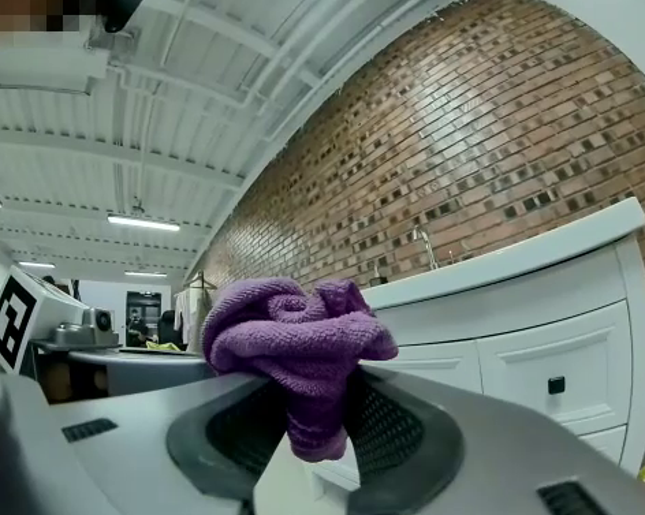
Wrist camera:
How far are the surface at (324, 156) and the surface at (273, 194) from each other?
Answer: 0.70 m
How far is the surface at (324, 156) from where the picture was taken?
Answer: 1.45 m
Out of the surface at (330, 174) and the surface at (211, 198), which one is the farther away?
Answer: the surface at (211, 198)
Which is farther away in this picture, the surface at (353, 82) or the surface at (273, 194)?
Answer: the surface at (273, 194)
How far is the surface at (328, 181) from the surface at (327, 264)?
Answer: 0.58 m
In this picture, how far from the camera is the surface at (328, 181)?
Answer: 1.38 m
